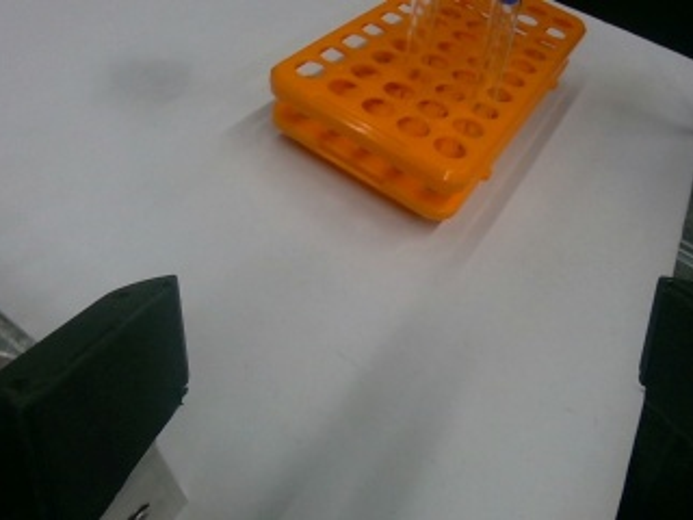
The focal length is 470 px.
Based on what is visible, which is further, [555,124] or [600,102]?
[600,102]

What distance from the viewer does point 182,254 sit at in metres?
0.235

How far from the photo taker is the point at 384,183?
0.259 metres

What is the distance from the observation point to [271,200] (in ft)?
0.869

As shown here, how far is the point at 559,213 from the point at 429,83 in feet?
0.383

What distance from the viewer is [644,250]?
285mm

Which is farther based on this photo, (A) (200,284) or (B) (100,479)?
(A) (200,284)

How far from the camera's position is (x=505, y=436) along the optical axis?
20.3 centimetres

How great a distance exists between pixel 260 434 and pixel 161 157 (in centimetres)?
16.8

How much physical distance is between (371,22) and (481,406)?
242 mm

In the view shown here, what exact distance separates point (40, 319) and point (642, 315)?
0.301 meters

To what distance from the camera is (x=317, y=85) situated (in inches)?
9.92

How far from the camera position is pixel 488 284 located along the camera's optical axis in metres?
0.252

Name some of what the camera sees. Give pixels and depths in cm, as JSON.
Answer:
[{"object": "orange rack", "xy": [432, 107], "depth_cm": 26.3}]

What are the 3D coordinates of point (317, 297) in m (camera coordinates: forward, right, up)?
(0.232, -0.014, -0.019)

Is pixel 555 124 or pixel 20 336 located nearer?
pixel 20 336

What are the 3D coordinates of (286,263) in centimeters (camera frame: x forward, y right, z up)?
(24.2, -3.0, -0.2)

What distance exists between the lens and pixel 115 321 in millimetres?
70
